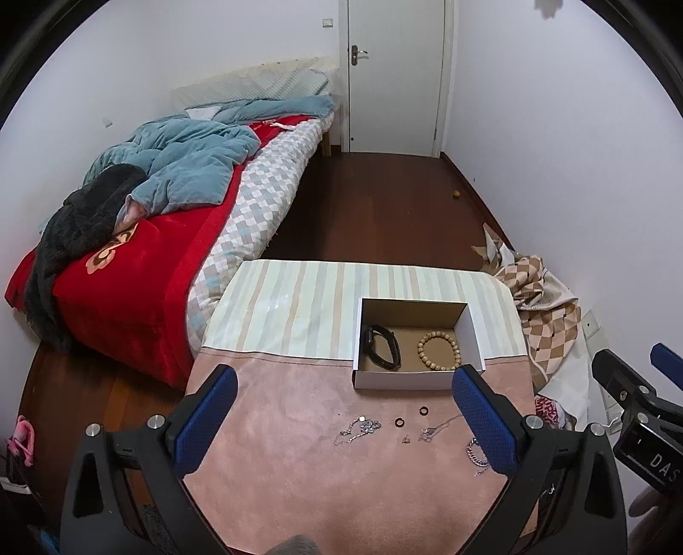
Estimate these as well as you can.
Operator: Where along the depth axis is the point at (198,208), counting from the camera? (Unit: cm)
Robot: Depth: 63.3 cm.
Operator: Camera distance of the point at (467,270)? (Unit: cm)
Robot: Maybe 117.6 cm.
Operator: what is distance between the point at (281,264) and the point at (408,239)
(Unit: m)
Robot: My estimate is 0.924 m.
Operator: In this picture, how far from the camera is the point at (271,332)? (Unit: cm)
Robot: I'd estimate 43.6 cm.
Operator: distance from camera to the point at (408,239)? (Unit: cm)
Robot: Somewhere near 131.7 cm.
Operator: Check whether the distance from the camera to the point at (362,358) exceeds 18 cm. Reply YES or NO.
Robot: YES
